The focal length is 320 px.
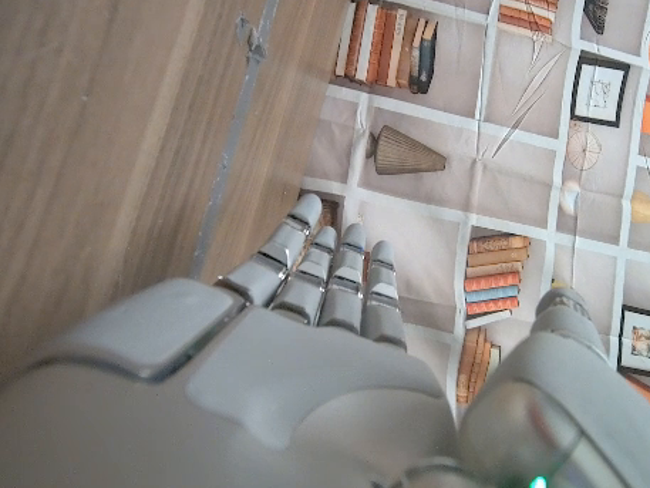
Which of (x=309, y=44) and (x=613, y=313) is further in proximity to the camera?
(x=613, y=313)

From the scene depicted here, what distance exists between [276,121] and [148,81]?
0.602ft

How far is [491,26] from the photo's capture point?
20.10 inches

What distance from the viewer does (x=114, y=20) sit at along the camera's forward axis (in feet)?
0.441

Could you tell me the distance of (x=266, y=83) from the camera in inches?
11.18

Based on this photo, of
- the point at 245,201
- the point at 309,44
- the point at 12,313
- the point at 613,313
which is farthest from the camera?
the point at 613,313

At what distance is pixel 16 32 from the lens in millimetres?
107

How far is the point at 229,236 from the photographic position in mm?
289

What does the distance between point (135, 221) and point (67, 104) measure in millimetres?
58

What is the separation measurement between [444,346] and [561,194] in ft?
1.047

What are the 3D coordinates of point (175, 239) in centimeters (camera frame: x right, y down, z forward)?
(-8.7, -0.2, 21.1)

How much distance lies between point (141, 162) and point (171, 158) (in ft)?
0.075

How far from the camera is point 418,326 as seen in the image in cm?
49.4

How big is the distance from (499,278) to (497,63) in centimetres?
34.3

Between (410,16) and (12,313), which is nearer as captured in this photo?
(12,313)

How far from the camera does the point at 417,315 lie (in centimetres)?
49.2

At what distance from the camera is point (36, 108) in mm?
117

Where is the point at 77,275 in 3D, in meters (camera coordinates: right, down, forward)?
(-0.097, 0.012, 0.148)

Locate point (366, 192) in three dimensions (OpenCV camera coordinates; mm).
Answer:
(71, -77, 511)

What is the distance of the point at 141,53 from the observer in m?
0.150

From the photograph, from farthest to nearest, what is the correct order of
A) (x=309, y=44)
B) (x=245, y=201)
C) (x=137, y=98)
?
(x=309, y=44)
(x=245, y=201)
(x=137, y=98)

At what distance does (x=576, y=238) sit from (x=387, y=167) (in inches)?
13.82

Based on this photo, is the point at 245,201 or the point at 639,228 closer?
the point at 245,201
